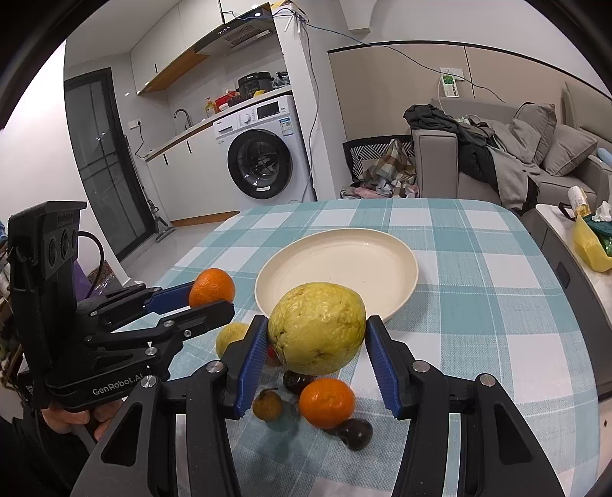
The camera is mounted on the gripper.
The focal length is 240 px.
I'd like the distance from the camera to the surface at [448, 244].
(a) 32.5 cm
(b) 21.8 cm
a
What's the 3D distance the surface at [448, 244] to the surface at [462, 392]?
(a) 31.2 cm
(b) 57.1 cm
a
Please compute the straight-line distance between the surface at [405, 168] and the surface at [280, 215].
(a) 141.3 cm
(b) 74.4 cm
a
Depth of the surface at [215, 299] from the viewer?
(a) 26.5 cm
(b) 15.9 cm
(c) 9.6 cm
b
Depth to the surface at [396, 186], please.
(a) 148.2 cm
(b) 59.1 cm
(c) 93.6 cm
a
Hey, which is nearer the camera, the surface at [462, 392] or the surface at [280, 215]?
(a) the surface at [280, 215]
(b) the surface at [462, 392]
b
